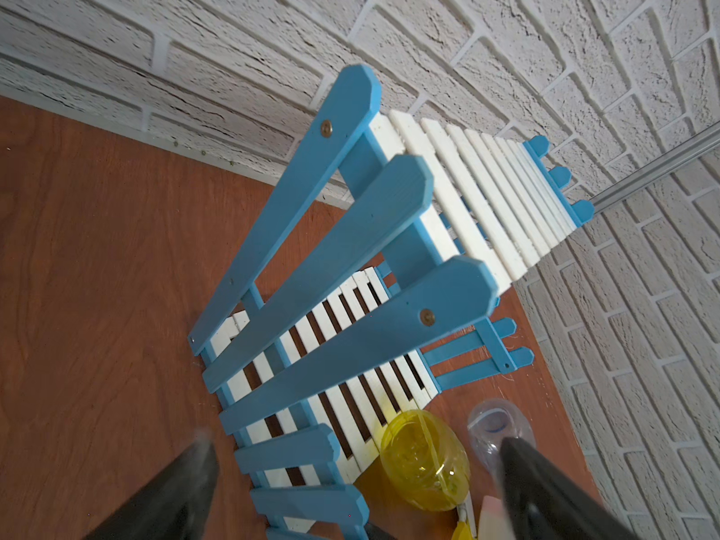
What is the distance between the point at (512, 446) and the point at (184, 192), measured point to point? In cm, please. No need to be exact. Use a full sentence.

In the real scene, the point at (512, 446) and the point at (184, 192) are separated by 42 cm, point to point.

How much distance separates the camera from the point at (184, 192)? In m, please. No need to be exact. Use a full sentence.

The depth of the point at (184, 192) is 0.38 m.

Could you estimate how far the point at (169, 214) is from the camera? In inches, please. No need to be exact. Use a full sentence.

The camera is separated from the point at (169, 214) by 14 in.

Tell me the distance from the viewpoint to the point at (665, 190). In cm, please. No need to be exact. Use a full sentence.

The distance from the camera to the point at (665, 190) is 67 cm.

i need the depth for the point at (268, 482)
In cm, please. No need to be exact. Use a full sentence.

In camera coordinates, the point at (268, 482) has a depth of 27 cm.

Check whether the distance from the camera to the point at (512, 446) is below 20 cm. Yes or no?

Yes.

